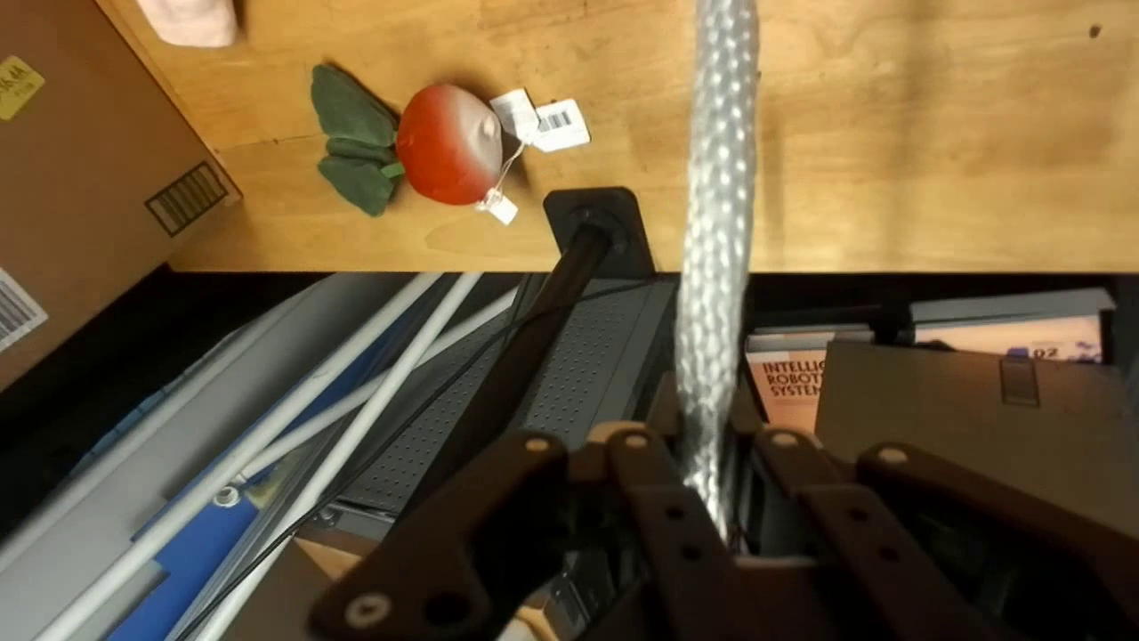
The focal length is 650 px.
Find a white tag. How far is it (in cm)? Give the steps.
Pixel: (563, 132)
Opposite edges: (553, 103), (563, 147)
Size in pixels = √((563 - 553)² + (147 - 103)²) = 45 px
True size ≈ 3.2 cm
Distance from the camera = focal length × true size / size in pixels = 650 × 3.2 / 45 = 46.2 cm
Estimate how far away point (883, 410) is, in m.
0.832
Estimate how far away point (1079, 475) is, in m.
0.706
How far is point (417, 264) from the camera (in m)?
0.647
